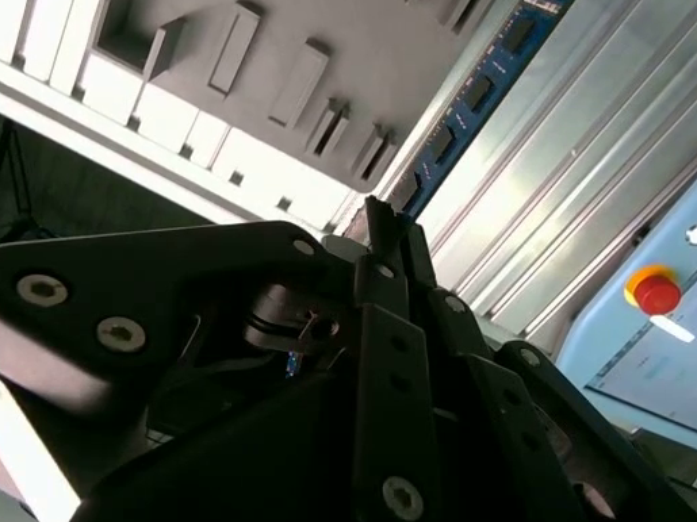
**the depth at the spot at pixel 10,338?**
6.7 cm.

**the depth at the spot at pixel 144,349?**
7.1 cm.

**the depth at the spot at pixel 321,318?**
10.9 cm.

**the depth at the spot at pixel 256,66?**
34.8 cm.

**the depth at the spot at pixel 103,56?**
31.0 cm.

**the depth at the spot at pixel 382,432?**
7.3 cm.

